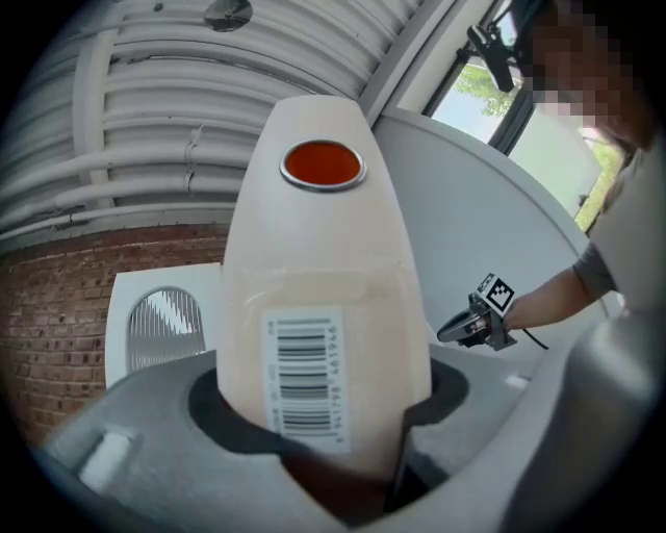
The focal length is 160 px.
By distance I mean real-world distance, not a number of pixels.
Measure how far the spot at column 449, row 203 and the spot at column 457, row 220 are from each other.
roughly 0.115 m
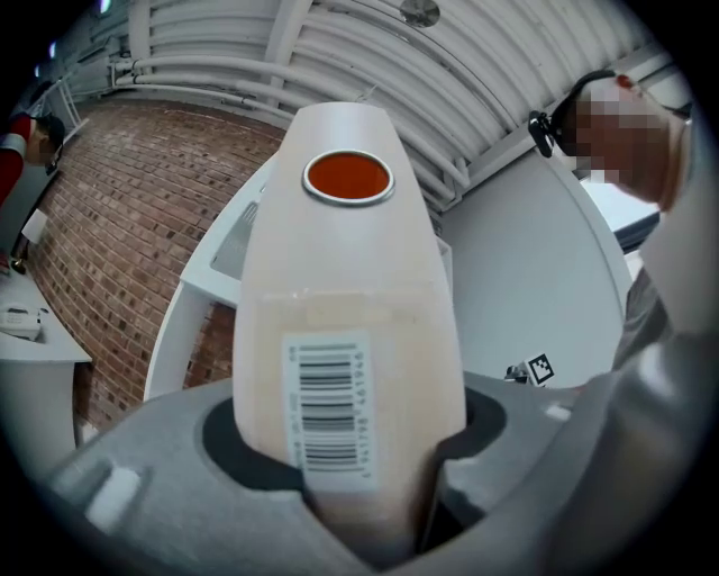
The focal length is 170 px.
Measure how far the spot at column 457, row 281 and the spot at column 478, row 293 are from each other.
roughly 0.200 m
